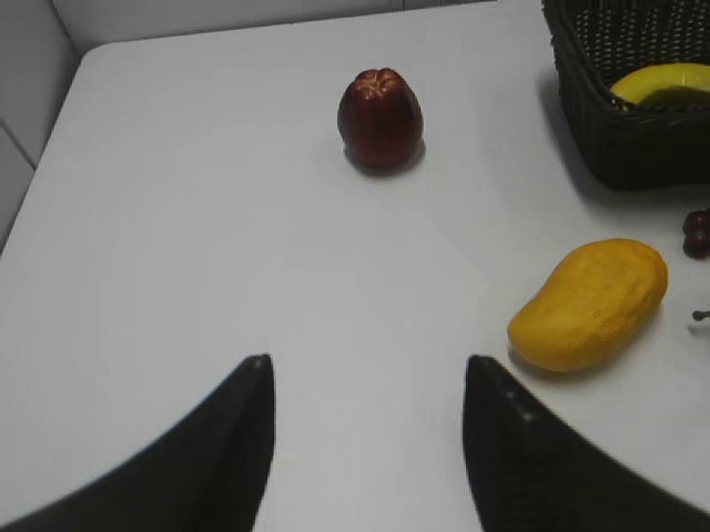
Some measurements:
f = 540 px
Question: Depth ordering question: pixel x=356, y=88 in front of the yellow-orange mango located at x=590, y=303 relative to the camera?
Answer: nope

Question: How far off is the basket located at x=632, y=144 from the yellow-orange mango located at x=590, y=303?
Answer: around 13.6 cm

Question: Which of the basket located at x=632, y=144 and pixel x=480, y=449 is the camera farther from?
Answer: the basket located at x=632, y=144

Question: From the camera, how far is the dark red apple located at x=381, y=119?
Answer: around 44.8 cm

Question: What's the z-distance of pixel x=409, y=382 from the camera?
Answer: around 38.1 cm

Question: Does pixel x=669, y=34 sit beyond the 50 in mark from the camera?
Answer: nope

